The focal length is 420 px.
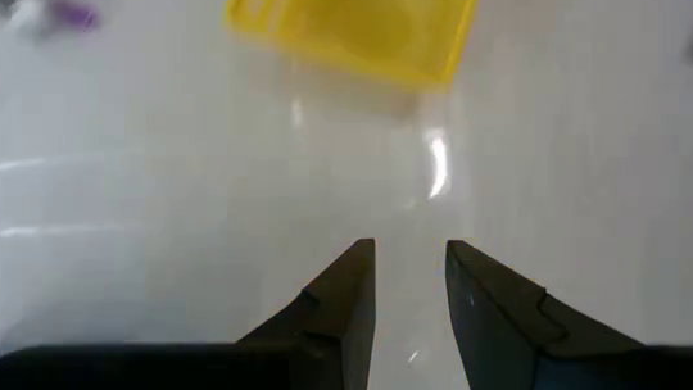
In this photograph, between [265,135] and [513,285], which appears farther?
[265,135]

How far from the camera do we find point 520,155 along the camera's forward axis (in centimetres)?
24.5

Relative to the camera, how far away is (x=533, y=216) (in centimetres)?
24.4

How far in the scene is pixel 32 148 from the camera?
257mm

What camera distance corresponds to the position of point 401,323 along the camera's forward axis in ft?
0.809

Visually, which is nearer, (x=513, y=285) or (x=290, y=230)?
(x=513, y=285)

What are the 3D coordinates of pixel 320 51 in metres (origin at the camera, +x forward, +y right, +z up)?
(0.200, -0.012, 0.069)

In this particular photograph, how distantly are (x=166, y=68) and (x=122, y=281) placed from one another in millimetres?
129

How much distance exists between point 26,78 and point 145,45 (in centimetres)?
7.3

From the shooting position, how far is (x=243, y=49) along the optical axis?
0.252 m

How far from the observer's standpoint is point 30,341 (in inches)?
10.06

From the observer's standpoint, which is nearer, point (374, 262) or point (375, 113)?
point (374, 262)

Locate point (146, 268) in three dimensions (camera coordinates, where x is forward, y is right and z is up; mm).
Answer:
(253, -117, -43)

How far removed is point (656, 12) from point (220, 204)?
294mm

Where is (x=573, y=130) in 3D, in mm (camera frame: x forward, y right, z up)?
(243, 139, 40)

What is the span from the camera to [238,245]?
251mm

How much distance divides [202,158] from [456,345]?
188 millimetres

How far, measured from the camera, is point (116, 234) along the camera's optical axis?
25.4cm

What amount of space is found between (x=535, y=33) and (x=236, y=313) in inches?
9.74

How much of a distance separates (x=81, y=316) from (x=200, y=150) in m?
0.119

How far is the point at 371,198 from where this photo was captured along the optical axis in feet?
0.814
